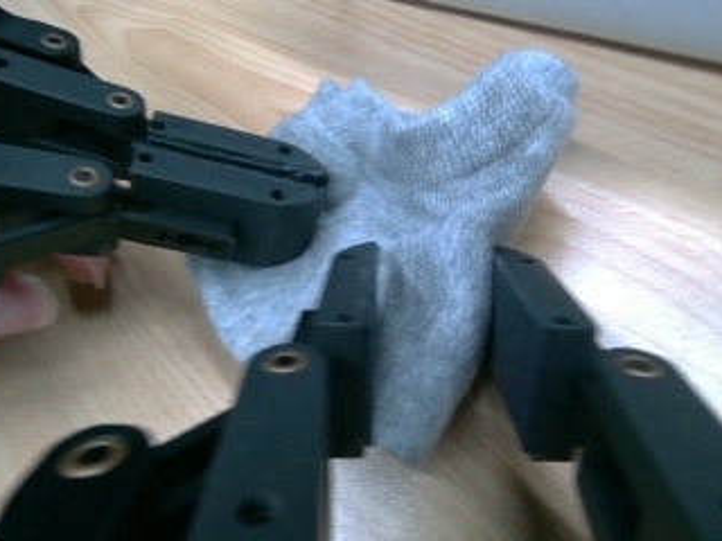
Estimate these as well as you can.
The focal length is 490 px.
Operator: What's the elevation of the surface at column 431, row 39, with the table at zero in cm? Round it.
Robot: about 0 cm
